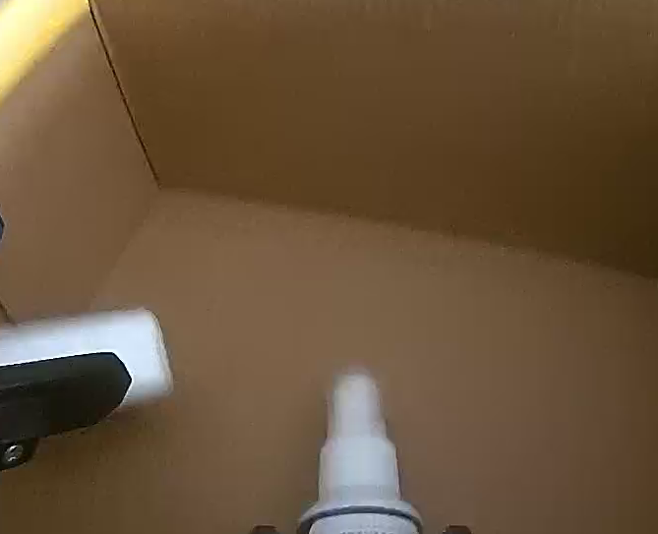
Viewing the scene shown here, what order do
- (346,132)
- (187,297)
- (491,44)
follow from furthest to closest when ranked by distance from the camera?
(187,297), (346,132), (491,44)

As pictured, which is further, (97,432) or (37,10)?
(97,432)

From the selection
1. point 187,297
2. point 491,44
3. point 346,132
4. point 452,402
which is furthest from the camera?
point 187,297

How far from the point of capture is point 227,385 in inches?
9.65

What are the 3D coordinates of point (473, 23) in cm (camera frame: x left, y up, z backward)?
(-4.0, 7.0, -19.9)

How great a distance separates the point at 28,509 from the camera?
0.736 feet

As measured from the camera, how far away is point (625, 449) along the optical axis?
0.208 metres

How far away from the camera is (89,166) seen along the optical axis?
0.860 ft

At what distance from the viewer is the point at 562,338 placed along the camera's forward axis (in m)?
0.237

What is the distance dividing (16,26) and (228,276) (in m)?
0.121

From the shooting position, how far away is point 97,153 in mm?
266

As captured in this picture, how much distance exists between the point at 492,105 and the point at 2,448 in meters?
0.167

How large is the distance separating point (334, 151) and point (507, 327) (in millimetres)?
85

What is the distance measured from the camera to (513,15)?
19.2cm

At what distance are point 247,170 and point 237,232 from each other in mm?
25

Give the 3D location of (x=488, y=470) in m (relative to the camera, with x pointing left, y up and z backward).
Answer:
(-0.048, -0.060, -0.211)

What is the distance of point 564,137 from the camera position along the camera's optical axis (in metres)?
0.215

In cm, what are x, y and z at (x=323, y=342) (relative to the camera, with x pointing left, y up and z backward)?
(0.2, -2.6, -25.1)

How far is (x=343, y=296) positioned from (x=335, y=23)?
0.096m

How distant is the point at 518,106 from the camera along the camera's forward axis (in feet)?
0.702

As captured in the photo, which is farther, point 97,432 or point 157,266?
point 157,266

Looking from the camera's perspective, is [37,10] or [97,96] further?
[97,96]

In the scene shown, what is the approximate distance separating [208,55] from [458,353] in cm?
13.2
